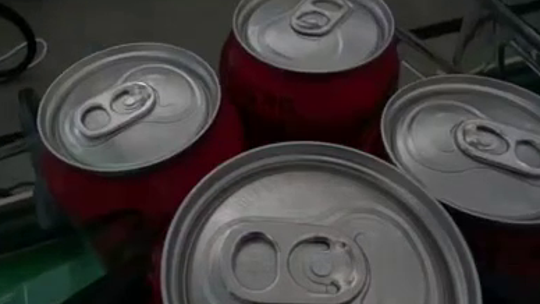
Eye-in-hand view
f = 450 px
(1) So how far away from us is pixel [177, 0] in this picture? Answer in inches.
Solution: 74.7
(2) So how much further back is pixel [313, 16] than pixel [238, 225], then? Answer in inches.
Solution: 2.8
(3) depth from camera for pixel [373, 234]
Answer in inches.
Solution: 3.4
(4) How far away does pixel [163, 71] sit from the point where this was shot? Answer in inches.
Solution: 5.4
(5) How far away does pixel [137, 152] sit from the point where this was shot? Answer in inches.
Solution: 4.6
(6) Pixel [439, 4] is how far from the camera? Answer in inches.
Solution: 73.2
